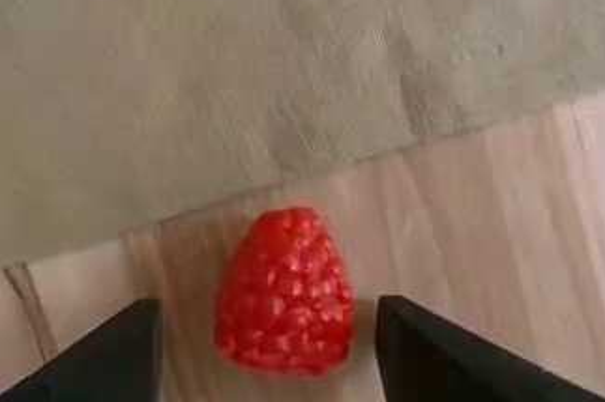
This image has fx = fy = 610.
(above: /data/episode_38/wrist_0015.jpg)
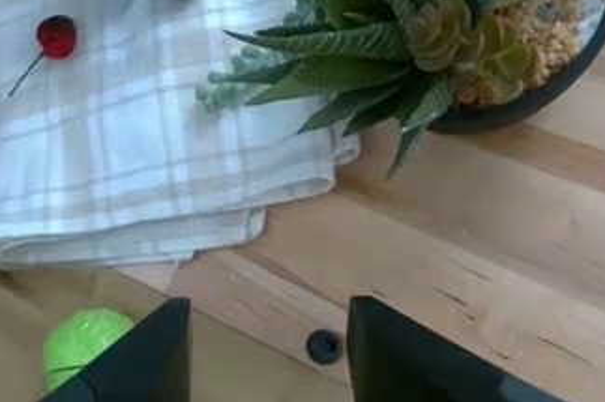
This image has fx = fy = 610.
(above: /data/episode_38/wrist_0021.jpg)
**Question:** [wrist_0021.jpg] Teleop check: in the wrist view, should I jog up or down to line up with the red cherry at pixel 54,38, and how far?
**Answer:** Up 3.1 centimetres

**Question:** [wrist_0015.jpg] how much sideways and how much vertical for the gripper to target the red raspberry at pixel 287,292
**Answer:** Right 0.1 centimetres, up 1.0 centimetres

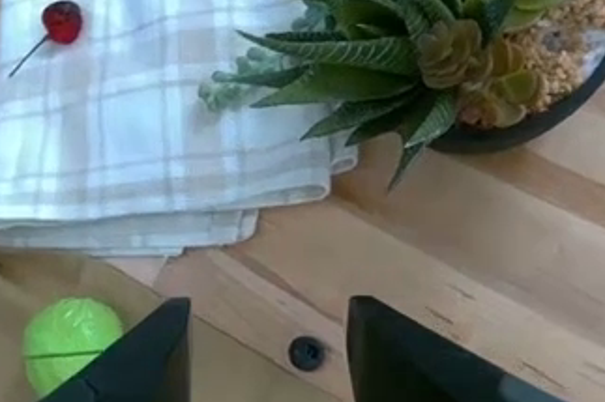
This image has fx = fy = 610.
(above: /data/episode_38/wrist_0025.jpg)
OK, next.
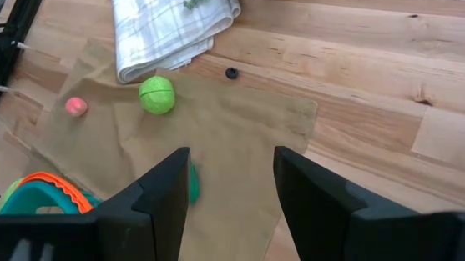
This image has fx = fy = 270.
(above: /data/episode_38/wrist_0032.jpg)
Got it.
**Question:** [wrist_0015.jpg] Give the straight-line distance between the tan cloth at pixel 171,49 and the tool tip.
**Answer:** 5.4 centimetres

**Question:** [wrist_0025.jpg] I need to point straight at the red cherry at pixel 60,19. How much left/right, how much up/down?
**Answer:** Left 9.7 centimetres, up 4.1 centimetres

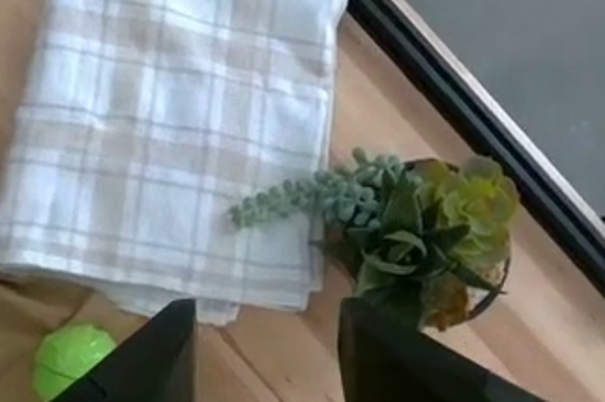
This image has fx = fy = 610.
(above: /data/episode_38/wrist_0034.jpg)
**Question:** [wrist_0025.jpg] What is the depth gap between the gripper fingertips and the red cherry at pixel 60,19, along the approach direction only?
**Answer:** 25.7 centimetres

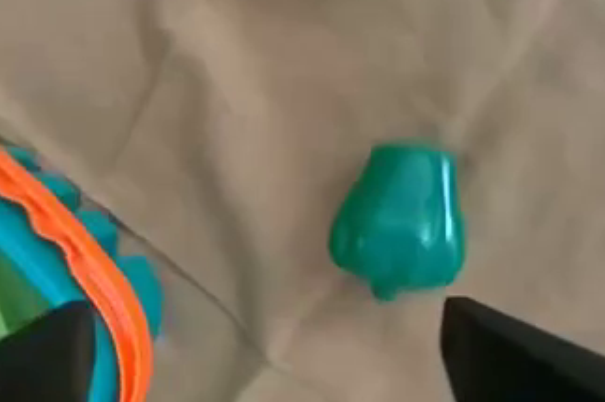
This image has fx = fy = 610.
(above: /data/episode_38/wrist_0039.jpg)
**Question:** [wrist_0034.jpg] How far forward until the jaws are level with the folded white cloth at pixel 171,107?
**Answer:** 29.4 centimetres

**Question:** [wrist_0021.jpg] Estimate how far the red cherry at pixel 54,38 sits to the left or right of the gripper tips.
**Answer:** Left 10.1 centimetres

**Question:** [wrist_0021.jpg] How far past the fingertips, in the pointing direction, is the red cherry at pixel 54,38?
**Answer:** 25.6 centimetres

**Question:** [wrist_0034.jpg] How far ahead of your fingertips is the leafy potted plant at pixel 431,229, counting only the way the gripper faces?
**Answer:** 21.7 centimetres

